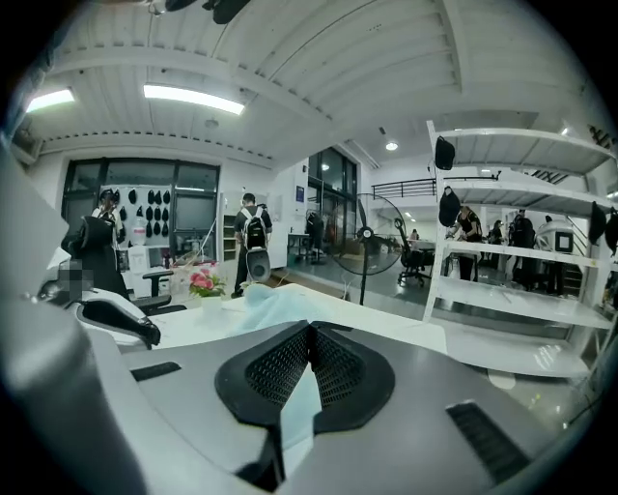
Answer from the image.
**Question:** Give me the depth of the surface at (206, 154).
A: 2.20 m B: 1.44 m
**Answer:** A: 2.20 m

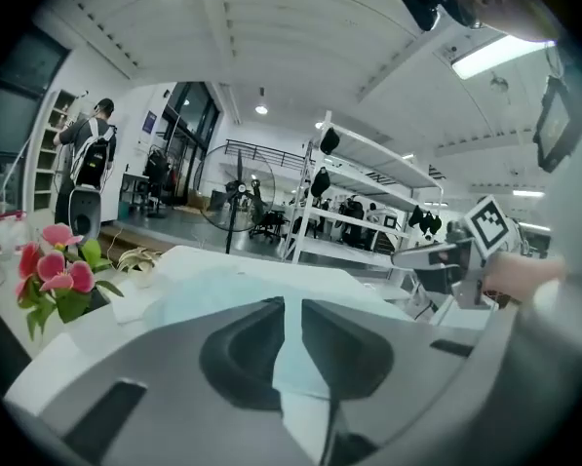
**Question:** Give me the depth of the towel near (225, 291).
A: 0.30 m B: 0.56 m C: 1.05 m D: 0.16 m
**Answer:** A: 0.30 m

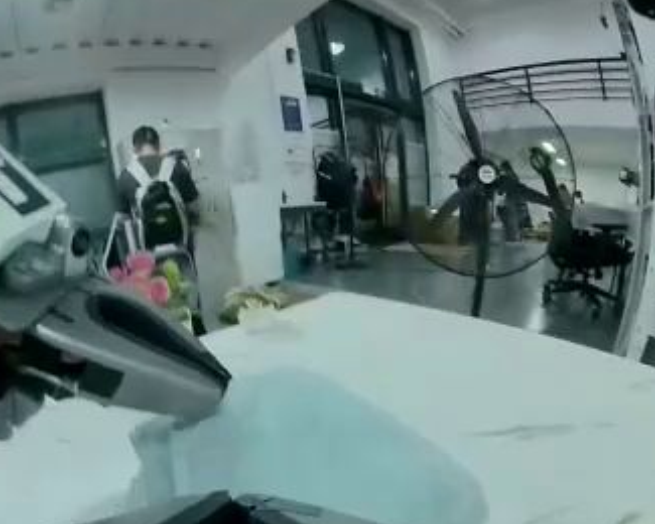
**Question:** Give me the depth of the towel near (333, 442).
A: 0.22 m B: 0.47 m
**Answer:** A: 0.22 m

